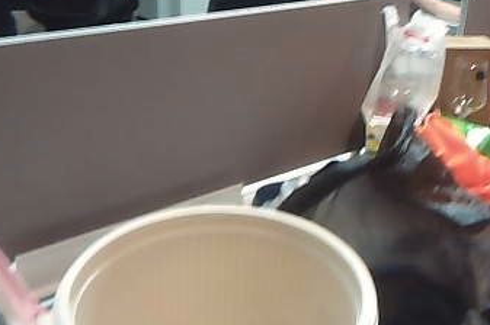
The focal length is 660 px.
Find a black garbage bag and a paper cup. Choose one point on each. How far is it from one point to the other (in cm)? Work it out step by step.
Black garbage bag: pixel (445, 253), depth ≈ 72.6 cm
Paper cup: pixel (199, 311), depth ≈ 63.0 cm
Difference in the image plane ≈ 25.7 cm
Depth difference = 72.6 − 63.0 = 9.6 cm
Total distance = √(difference in the image plane² + depth difference²) = √(25.7² + 9.6²) = 27.4 cm
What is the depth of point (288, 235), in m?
0.616
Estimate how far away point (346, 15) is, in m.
1.186
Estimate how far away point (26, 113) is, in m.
0.857
